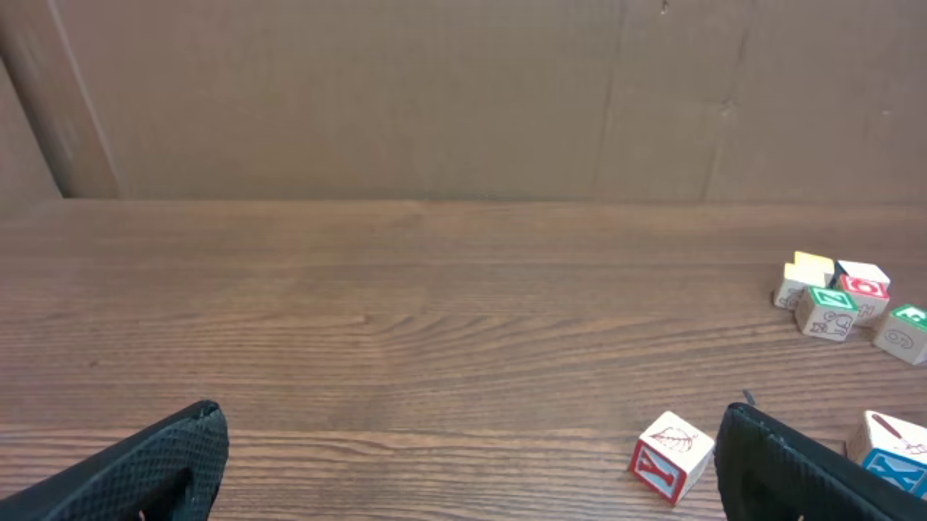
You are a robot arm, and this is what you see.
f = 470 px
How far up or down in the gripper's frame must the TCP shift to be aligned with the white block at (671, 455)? 130 millimetres down
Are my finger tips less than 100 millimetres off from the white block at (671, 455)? no
